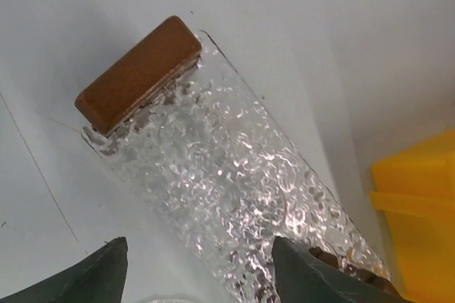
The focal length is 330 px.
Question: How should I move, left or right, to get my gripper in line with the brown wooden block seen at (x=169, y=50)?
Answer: left

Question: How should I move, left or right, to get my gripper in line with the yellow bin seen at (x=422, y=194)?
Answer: right

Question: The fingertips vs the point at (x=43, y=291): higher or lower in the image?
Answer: higher

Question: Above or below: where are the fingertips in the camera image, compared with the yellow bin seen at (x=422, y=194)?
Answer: below

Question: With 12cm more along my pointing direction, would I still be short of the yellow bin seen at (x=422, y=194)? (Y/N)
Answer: N

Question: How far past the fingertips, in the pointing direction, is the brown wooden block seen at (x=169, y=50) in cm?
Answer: 6

